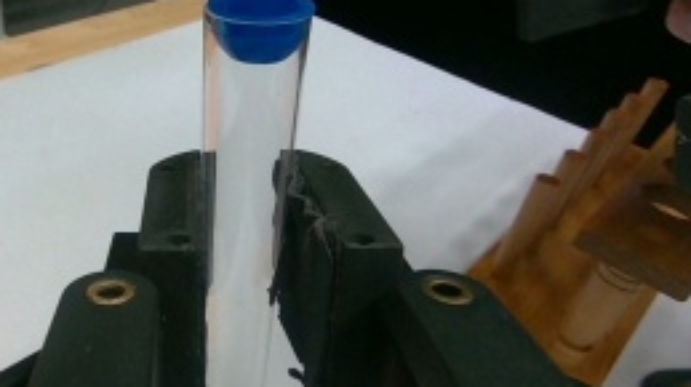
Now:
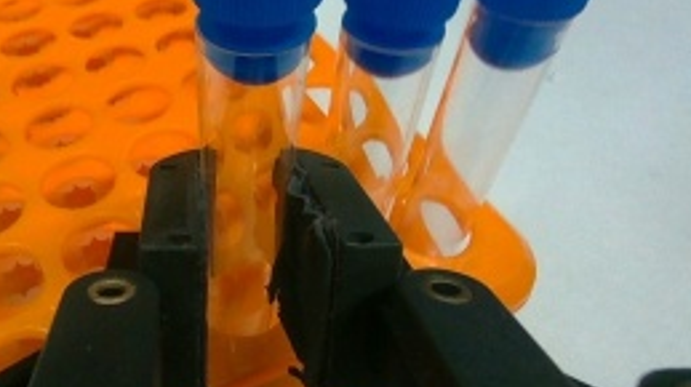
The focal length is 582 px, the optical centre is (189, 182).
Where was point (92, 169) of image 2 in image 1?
out of view
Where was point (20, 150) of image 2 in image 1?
out of view
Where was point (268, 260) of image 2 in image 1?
moved
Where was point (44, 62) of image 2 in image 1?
out of view
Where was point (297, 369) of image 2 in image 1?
on the gripper
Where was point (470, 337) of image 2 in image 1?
on the gripper
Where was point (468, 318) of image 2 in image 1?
on the gripper
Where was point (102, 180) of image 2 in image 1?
out of view
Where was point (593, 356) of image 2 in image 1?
out of view
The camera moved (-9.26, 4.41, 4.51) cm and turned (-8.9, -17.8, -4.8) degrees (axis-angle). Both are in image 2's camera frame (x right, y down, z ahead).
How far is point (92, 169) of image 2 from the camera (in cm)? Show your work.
Same point in image 1: out of view, so can't triangulate
Depth by eye ≈ 14.6 cm
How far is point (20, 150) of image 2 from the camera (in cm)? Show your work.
Same point in image 1: out of view, so can't triangulate
Depth by eye ≈ 15.0 cm
